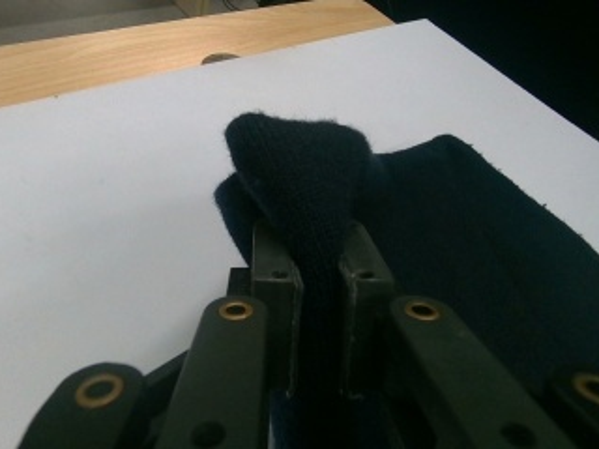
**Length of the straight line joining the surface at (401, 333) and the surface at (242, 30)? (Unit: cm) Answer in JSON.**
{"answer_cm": 38.9}

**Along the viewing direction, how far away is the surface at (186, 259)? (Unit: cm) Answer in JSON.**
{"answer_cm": 20.2}

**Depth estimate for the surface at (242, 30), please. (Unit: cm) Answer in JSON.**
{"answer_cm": 39.0}

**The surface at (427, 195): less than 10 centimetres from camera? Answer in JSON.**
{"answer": false}

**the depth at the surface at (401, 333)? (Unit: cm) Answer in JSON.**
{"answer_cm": 6.8}

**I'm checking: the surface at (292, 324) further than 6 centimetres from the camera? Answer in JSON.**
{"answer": true}

